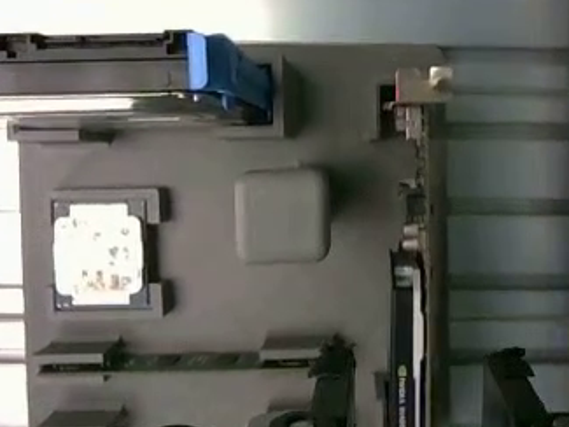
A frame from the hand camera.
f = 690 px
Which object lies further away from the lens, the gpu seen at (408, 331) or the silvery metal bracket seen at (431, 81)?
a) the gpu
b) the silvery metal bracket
a
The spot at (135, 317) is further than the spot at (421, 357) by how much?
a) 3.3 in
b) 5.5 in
a
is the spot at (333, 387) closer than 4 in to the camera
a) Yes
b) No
b
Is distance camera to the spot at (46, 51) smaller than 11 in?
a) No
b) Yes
b
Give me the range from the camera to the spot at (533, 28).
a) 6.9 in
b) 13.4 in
b
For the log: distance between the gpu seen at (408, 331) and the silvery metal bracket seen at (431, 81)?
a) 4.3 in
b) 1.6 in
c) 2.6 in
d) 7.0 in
a
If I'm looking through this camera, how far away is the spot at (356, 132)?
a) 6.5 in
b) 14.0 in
b
